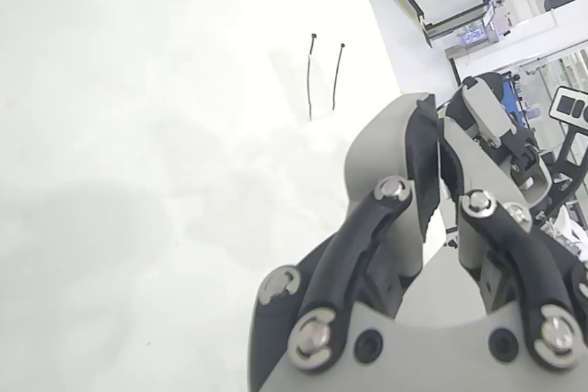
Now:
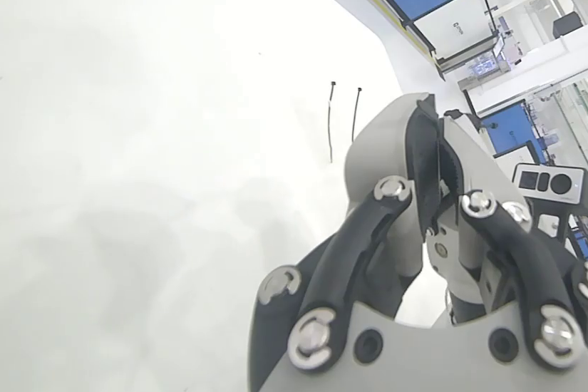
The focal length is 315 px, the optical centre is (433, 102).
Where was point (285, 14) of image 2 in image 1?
out of view
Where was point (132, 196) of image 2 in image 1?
[82, 148]
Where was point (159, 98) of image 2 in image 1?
[112, 39]
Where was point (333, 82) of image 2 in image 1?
[313, 34]
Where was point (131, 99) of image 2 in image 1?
[77, 37]
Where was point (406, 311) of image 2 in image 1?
hidden
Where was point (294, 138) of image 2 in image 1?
[273, 95]
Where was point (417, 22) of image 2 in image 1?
out of view
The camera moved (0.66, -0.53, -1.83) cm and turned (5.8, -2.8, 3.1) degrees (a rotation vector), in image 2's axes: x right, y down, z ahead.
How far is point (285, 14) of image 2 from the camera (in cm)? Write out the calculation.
Match in image 1: out of view, so can't triangulate
Depth ≈ 42.2 cm
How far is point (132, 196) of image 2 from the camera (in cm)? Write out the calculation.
Match in image 1: (82, 148)
Lens distortion: small
With the camera's turn undone = (82, 148) rotated by (-5.8, 2.8, -3.1) degrees = (111, 196)
Shift in x = 111 − 132 = -21 px
Pixels from centre = 111 − 433 = -322 px
Depth = (focal length × move right − pixels from centre × move ahead) ÷ shift = (315 × 0.66 − (-322) × (-1.83)) ÷ (-21) = (207.9 − 589.26) ÷ (-21) = -381.36 ÷ (-21) = 18.2 cm
